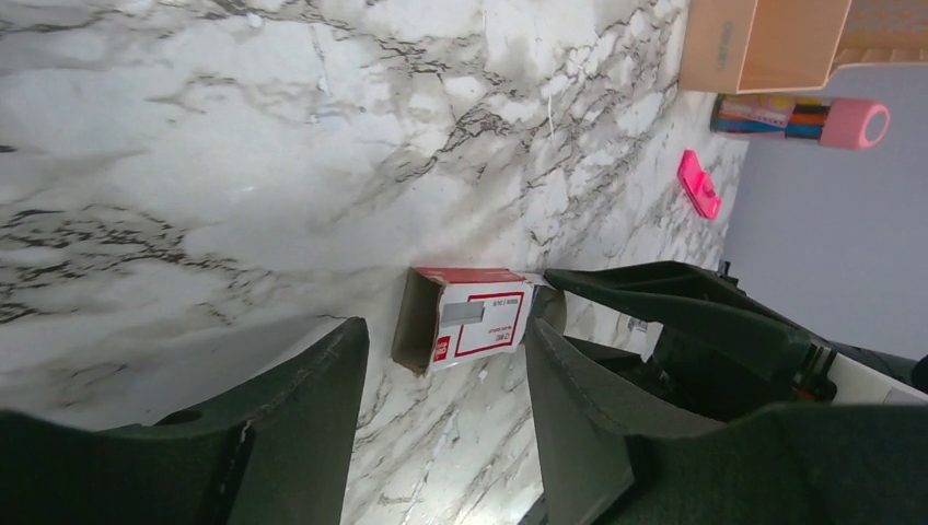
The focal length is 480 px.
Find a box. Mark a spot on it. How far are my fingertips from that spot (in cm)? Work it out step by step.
Where the fingertips would meet: pixel (445, 328), depth: about 14.9 cm
Box: pixel (465, 306), depth: about 18.9 cm
Ahead = object depth - fingertip depth = 18.9 - 14.9 = 4.0 cm
Right of the fingertips: about 0.6 cm
Down from the fingertips: about -0.3 cm
Straight-line distance = sqrt(ahead^2 + right^2 + down^2) = sqrt(4.0^2 + 0.6^2 + (-0.3)^2) = 4.1 cm
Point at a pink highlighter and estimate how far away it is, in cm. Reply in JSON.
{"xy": [694, 177], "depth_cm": 45.8}
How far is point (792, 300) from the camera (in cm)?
74.0
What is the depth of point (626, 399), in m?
0.083
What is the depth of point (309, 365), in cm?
10.2
